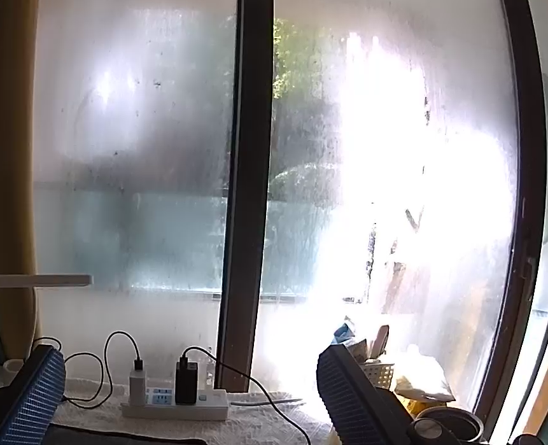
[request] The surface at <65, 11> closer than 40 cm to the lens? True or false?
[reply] False
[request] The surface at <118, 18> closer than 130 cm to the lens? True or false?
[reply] True
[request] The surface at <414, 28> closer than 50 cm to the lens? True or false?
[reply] False
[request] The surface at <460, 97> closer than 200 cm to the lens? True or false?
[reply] True
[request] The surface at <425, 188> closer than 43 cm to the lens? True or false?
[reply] False
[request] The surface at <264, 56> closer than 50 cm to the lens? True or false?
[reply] False
